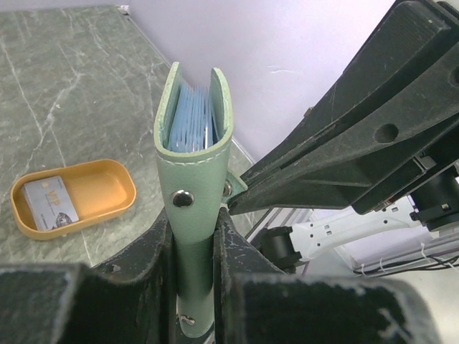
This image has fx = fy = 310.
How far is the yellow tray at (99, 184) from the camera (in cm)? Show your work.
Physical size: about 11.0 cm
Opposite edges: (67, 166), (79, 229)
Size in pixels = sqrt((79 - 67)^2 + (229 - 166)^2) = 64 px
Depth = focal length * physical size / size in pixels = 310 * 11.0 / 64 = 53.3 cm
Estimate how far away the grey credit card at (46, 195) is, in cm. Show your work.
Physical size: about 8.4 cm
Opposite edges: (40, 179), (59, 226)
Size in pixels = sqrt((59 - 40)^2 + (226 - 179)^2) = 51 px
Depth = focal length * physical size / size in pixels = 310 * 8.4 / 51 = 51.1 cm
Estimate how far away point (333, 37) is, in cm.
64.1
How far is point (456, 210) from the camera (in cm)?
41.3
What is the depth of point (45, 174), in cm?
49.9
